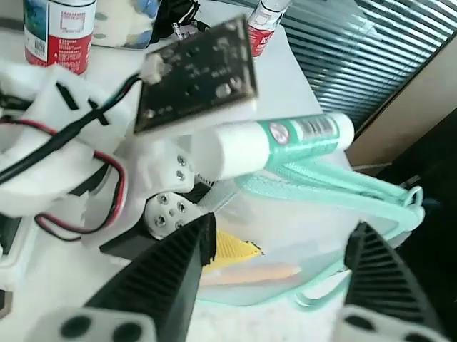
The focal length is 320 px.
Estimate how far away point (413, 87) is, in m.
0.985
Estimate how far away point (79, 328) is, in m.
0.073
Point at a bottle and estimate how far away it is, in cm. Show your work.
Position in the image: (264, 21)
Edges: (250, 15), (274, 29)
Size in the image = √((274 - 250)² + (29 - 15)²) = 28 px
Real size ≈ 4.4 cm
Depth = focal length · real size / size in the image = 320 · 4.4 / 28 = 50.3 cm
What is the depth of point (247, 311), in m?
0.352
